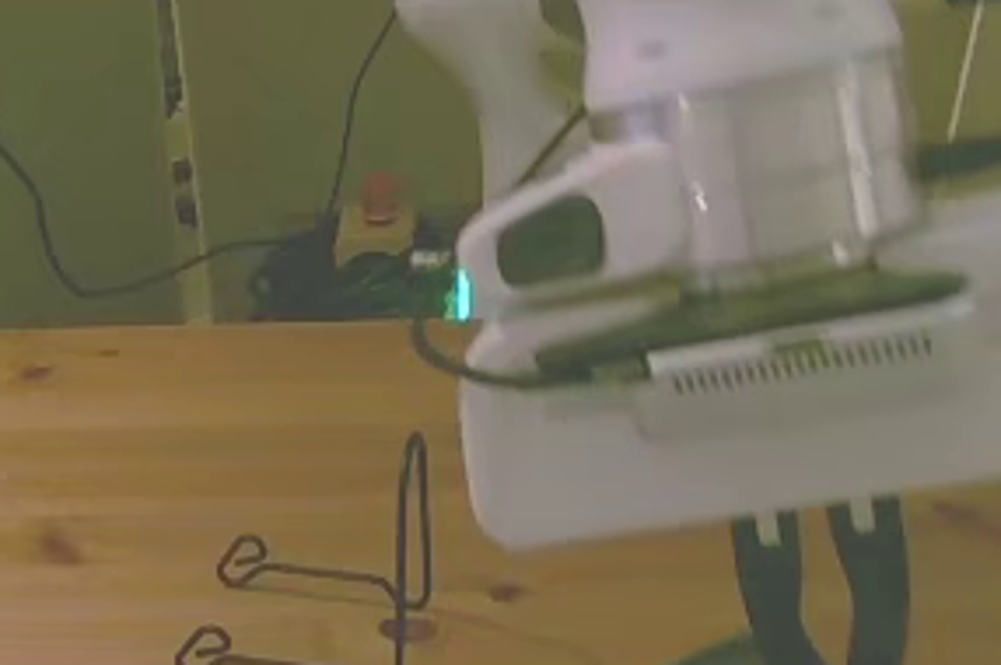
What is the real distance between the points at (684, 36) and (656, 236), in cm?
5.1
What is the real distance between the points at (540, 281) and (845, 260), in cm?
8.1
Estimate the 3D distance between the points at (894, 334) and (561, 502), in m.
0.10
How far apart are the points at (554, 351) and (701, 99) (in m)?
0.08
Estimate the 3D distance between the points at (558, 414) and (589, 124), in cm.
8.4
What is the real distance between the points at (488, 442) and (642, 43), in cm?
12.2
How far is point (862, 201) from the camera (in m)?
0.35
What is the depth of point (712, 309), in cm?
37.7
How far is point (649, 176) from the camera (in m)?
0.36
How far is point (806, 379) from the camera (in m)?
0.39
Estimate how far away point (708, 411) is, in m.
0.39
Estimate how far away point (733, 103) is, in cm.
34.4
